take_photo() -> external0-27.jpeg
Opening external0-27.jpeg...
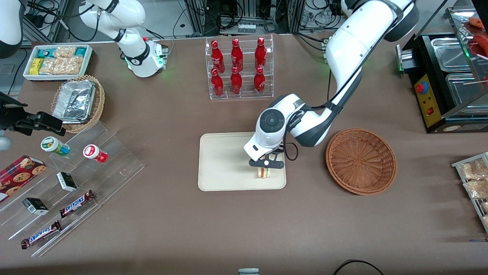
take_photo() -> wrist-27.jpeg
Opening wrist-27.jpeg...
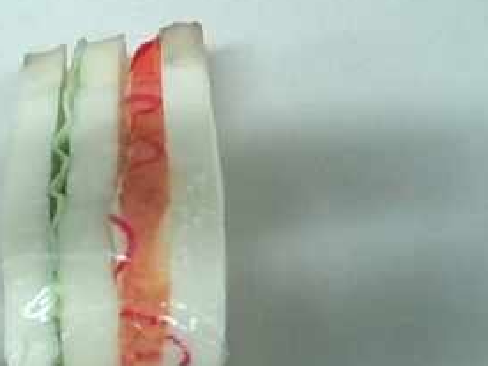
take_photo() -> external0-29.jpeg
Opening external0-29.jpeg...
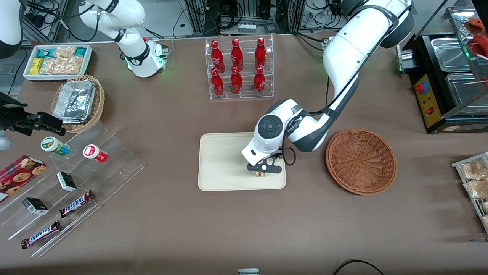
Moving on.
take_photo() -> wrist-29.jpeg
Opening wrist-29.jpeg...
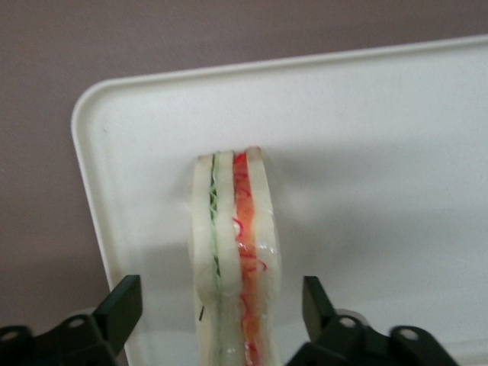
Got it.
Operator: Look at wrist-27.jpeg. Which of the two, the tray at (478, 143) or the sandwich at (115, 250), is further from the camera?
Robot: the tray
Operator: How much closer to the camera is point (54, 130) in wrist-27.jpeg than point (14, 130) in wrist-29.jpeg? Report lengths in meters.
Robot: 0.070 m
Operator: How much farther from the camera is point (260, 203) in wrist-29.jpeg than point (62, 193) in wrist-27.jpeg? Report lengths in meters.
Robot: 0.031 m
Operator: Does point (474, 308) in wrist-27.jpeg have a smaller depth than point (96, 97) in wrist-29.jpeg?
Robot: no
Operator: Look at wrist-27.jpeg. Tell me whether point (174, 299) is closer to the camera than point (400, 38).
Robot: yes
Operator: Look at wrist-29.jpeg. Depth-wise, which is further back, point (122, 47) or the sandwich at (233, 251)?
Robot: point (122, 47)
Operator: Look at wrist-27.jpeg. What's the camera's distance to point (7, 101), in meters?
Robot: around 0.211 m
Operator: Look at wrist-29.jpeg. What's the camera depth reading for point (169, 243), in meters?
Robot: around 0.233 m
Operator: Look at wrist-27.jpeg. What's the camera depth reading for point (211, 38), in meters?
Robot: around 0.218 m
